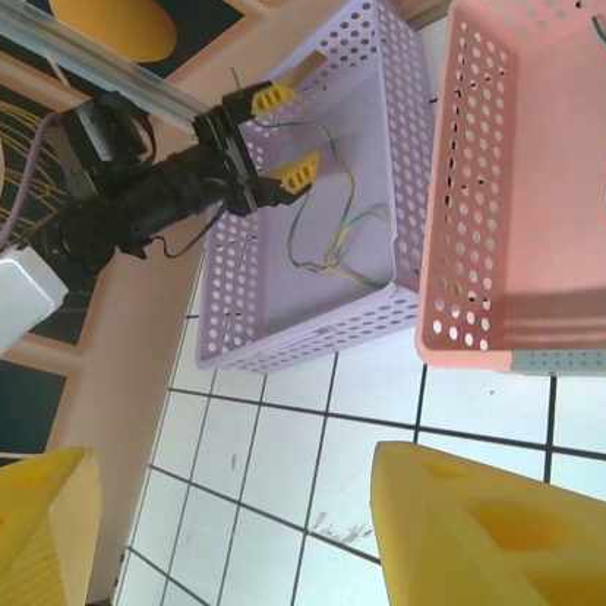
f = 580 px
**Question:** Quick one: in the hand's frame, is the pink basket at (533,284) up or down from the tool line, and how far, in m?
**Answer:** 0.119 down

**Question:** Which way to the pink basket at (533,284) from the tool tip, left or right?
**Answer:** right

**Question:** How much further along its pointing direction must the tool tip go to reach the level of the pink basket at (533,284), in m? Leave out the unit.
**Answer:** 0.279

